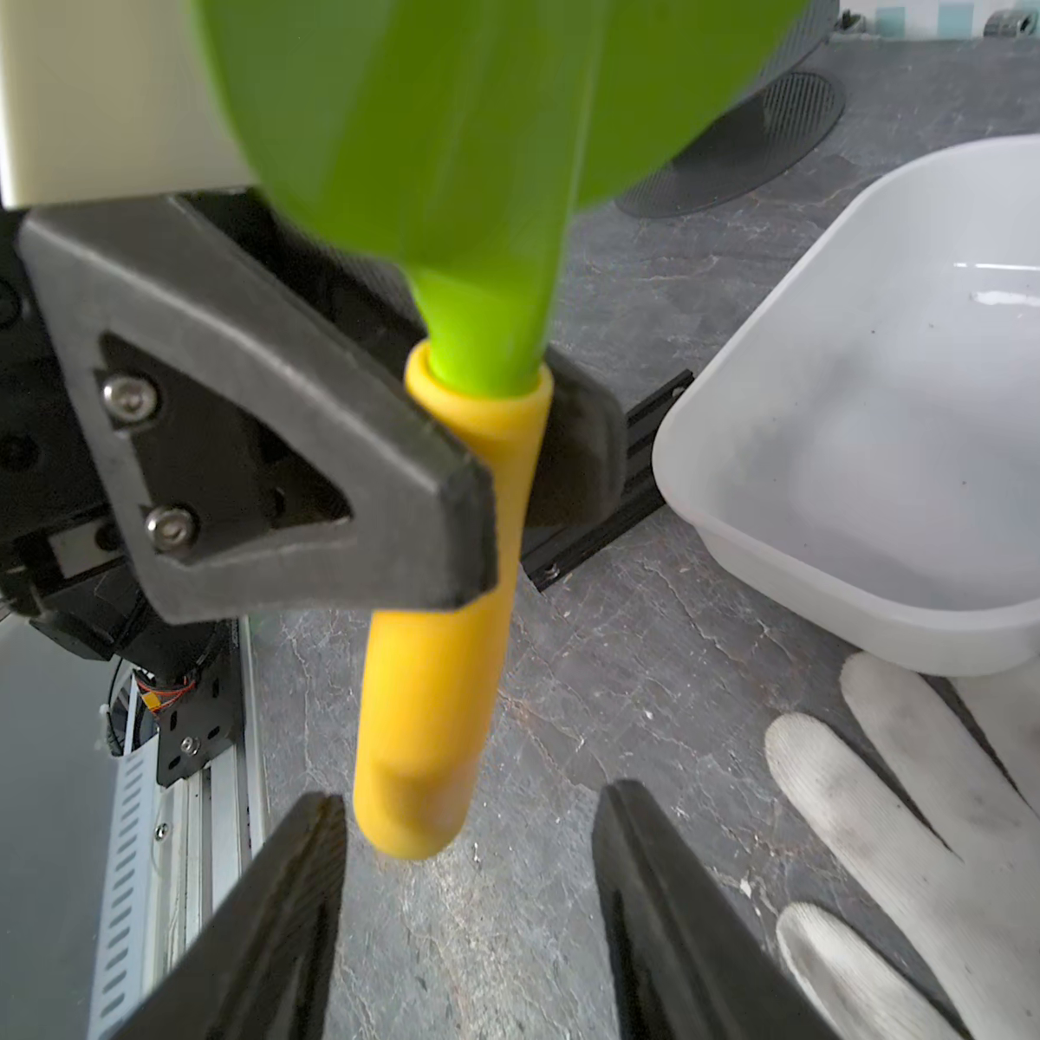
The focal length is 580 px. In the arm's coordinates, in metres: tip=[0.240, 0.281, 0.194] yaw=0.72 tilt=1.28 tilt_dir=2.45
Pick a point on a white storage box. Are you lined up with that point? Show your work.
White storage box: pixel (909, 622)
Where the gripper would land if lowered vertically: (704, 992)
Offset right in the picture ≈ 0.102 m
Offset up in the picture ≈ 0.081 m
Picture right, in the arm's axes = (cos(yaw), sin(yaw)) = (cos(0.72), sin(0.72)) = (0.752, 0.659)
Picture up, in the arm's axes = (-sin(yaw), cos(yaw)) = (-0.659, 0.752)
Move = offset right × picture right + offset up × picture up = 0.102 × (0.752, 0.659) + 0.081 × (-0.659, 0.752) = (0.023, 0.128) m
New position = tip + move = (0.240, 0.281) + (0.023, 0.128) = (0.263, 0.409) m
Distance to move = √(0.023² + 0.128²) = 0.130 m
Lined up (within 0.02 m)? 0.130 ≥ 0.02, so no
